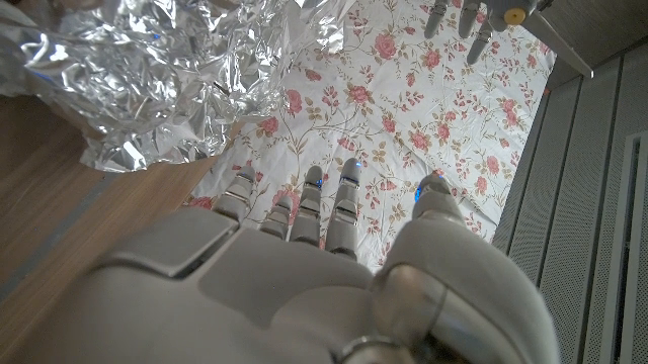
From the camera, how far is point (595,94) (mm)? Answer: approx. 1533 mm
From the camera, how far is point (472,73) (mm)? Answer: approx. 841 mm
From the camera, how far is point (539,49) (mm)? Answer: approx. 961 mm
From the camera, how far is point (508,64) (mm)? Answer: approx. 900 mm
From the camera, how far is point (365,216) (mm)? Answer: approx. 652 mm
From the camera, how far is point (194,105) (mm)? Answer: approx. 285 mm
